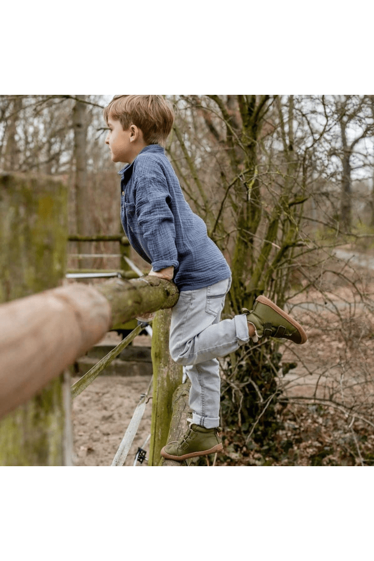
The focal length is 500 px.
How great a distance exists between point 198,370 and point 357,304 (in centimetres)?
249

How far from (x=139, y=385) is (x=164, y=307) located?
3908mm

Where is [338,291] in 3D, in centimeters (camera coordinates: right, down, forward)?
(101, 7, 332)

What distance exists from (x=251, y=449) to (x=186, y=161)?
2017mm

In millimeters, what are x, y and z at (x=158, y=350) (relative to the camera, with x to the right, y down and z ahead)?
(-124, 306, 2162)

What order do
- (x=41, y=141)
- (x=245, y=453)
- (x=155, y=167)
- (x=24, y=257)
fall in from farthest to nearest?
(x=41, y=141) > (x=245, y=453) > (x=155, y=167) > (x=24, y=257)

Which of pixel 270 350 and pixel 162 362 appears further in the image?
pixel 270 350

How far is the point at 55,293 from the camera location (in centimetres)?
59

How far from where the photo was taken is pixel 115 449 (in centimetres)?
387

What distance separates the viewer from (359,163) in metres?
3.05

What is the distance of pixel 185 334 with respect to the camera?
5.14 ft

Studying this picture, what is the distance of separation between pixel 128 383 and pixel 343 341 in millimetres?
2452

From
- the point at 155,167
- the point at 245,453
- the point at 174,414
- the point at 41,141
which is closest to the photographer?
the point at 155,167

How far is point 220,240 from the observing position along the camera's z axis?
3184 mm

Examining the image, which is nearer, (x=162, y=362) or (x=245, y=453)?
(x=162, y=362)

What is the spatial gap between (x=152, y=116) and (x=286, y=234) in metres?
1.74

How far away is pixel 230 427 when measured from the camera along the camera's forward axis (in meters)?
3.47

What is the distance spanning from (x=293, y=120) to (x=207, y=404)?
2037mm

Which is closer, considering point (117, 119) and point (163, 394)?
point (117, 119)

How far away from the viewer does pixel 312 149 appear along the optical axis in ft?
9.54

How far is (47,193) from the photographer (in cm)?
66

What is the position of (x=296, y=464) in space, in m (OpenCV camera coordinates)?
(0.75, 1.27, 3.43)

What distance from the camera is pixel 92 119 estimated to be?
8094 mm
